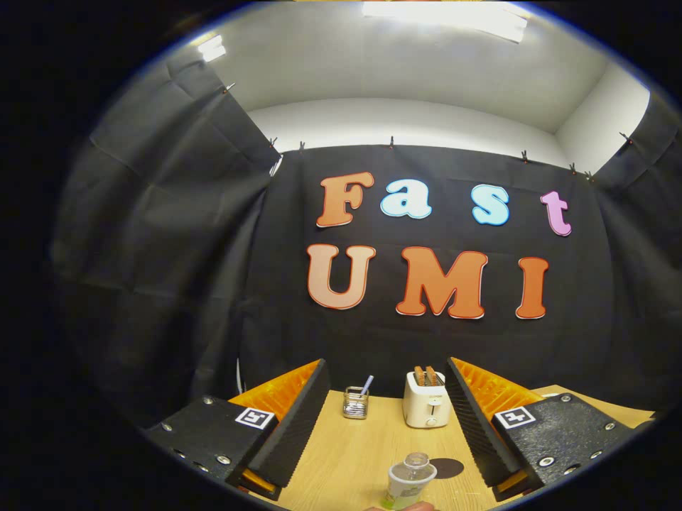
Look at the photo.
Q: Checking: how far is the surface at (435,386) from my camera right now (millimetres)?
A: 491 millimeters
Q: Is the surface at (521,179) nearer the camera than the surface at (555,277), or is it the reverse?
A: The surface at (555,277)
Q: Is it the case that the surface at (351,106) lies farther from the camera than the surface at (229,356)? Write 1 for yes and 0 for no.
A: 1
Q: Tell me how far it is between the surface at (435,386) and the surface at (586,233). I need it in millimetres.
A: 1078 millimeters
